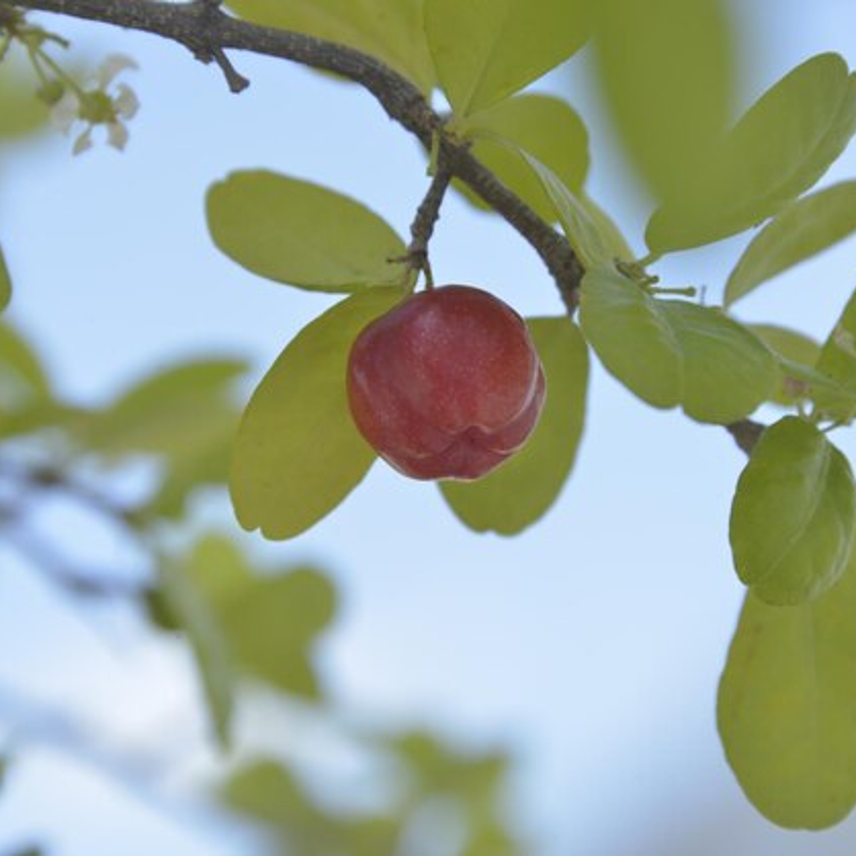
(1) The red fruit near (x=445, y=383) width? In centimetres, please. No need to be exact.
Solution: 2 centimeters
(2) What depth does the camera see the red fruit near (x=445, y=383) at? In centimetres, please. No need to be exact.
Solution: 24 centimeters
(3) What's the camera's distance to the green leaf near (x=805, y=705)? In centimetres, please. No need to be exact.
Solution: 25 centimeters
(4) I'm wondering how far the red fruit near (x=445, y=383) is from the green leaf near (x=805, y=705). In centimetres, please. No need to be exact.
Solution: 5 centimeters
